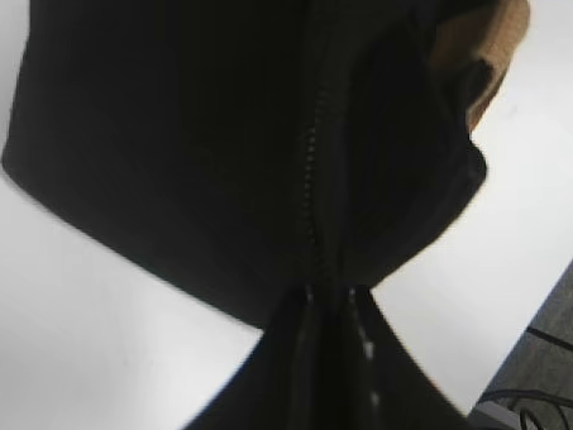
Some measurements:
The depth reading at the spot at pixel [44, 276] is 27.3 centimetres.
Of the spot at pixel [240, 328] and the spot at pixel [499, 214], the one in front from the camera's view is the spot at pixel [240, 328].
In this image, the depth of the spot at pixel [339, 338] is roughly 10.0 centimetres.
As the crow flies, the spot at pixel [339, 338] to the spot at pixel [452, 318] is 23.2 centimetres.
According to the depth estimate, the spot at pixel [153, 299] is 28.3 centimetres from the camera.
